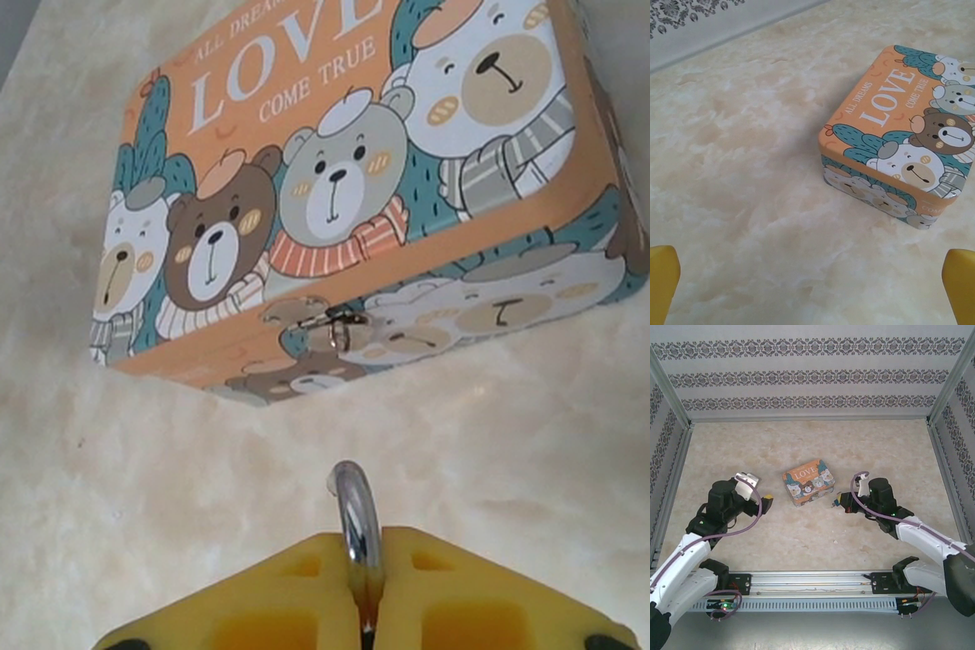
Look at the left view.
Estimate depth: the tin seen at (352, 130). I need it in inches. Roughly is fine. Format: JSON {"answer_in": 7}
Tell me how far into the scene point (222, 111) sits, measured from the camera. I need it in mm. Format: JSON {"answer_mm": 227}
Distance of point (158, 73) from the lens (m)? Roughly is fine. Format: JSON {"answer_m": 0.27}
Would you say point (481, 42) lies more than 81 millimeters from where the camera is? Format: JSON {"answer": true}
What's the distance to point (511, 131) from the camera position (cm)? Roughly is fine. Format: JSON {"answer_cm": 14}
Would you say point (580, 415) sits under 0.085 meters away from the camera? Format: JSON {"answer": false}
